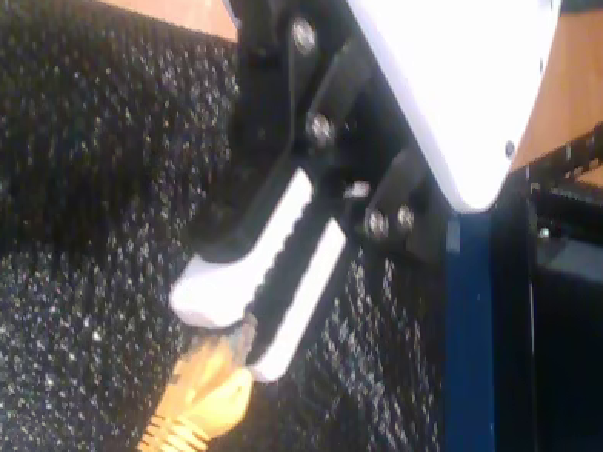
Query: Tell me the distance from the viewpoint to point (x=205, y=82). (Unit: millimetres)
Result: 615 millimetres
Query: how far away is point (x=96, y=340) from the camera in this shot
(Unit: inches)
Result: 21.1 inches
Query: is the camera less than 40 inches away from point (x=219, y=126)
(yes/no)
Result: yes
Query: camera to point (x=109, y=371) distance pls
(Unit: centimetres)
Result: 53.7 centimetres
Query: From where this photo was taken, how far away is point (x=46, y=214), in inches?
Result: 21.2 inches
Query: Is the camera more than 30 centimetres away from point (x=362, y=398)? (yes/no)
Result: yes
